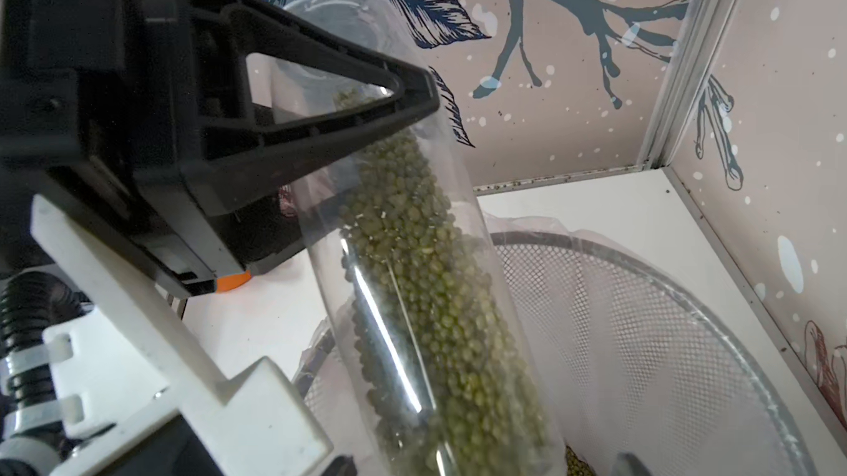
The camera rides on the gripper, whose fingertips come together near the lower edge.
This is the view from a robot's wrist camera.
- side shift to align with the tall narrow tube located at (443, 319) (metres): left: 0.012
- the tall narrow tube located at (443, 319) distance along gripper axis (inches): 1.6
